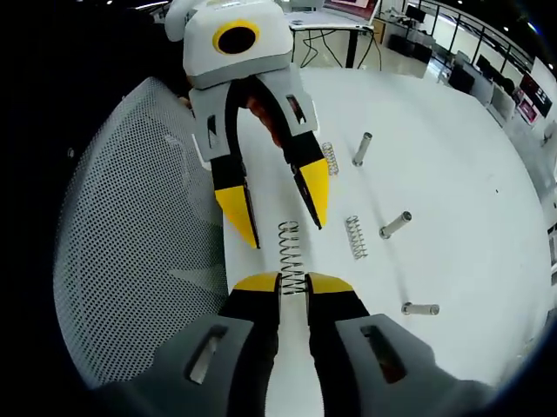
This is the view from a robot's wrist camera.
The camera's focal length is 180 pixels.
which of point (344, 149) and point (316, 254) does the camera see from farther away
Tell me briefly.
I'd go with point (344, 149).
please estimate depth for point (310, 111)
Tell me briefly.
Somewhere near 12.2 cm.
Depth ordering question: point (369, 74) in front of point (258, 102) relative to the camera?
no
